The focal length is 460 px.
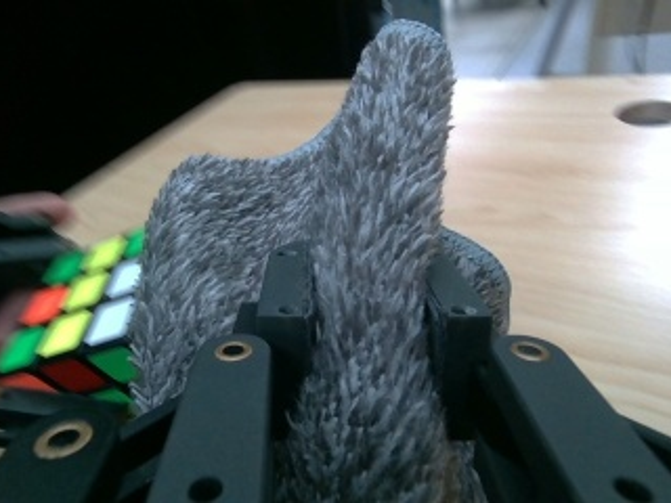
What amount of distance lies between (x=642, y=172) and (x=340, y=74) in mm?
1277

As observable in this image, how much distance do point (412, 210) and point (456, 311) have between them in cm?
2.1

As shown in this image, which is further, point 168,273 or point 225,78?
point 225,78

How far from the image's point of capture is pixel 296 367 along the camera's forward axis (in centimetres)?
7.7

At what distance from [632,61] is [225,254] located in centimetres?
167.5

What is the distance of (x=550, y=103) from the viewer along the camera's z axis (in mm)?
447

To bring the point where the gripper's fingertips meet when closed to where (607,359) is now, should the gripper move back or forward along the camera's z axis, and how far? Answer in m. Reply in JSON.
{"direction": "forward", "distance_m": 0.115}

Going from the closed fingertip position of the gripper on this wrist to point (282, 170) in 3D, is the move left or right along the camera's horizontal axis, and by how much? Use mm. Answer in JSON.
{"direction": "left", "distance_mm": 21}

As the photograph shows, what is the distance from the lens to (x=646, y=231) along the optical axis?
288 millimetres

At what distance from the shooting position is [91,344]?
129mm

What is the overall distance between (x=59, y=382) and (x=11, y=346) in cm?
2.2

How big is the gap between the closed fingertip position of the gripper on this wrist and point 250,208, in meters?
0.04

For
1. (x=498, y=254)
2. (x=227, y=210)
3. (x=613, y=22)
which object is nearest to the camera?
(x=227, y=210)

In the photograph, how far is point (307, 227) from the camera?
0.11 metres

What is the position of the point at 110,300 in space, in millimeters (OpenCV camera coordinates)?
(-72, 16, 143)

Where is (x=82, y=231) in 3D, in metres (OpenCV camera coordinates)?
(-0.262, -0.021, 0.460)

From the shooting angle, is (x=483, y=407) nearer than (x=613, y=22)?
Yes

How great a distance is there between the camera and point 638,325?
23.8cm

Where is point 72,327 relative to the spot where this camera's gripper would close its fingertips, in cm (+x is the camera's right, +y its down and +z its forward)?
(-8.6, 1.7, 2.6)

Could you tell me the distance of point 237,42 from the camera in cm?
140.9

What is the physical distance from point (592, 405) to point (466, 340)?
0.064ft

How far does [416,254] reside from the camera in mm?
84

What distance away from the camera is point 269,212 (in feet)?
0.41

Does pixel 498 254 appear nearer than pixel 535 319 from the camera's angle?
No

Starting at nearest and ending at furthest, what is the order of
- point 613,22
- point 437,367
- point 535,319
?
point 437,367 → point 535,319 → point 613,22

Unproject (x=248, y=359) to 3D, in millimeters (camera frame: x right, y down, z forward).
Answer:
(-13, 16, 68)

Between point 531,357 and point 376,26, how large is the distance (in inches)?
61.60
